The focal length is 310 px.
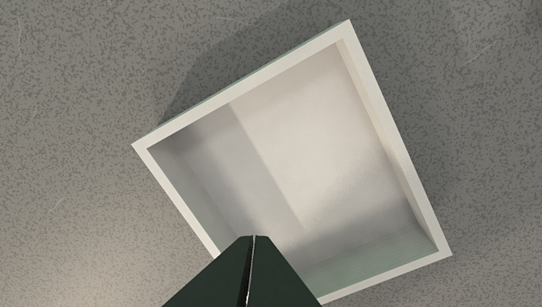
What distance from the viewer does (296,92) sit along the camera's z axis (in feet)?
0.603

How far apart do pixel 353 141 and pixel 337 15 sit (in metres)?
0.072

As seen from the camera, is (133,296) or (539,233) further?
(133,296)

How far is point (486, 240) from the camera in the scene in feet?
0.705

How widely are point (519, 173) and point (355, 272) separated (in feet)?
0.397

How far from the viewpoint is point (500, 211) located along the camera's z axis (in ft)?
0.679

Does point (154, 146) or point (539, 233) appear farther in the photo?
point (539, 233)

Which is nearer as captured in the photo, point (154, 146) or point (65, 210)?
point (154, 146)

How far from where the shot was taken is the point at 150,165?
170mm

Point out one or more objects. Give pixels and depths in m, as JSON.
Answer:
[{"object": "tray", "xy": [302, 169], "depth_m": 0.200}]

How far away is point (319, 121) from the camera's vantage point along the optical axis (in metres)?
0.189

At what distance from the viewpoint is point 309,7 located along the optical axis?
0.171 meters

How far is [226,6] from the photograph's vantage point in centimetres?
17.3

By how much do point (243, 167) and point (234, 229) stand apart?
0.156 feet

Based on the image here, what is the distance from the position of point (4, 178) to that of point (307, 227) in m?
0.211

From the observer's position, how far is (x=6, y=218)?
0.228 metres

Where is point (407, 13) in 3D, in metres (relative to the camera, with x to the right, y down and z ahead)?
(0.074, -0.076, 0.169)

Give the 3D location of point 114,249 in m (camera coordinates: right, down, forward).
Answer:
(-0.116, 0.071, 0.232)
